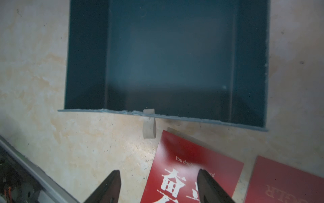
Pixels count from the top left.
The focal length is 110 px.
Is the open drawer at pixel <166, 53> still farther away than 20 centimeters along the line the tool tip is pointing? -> No.
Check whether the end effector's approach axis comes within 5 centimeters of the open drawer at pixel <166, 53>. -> No.
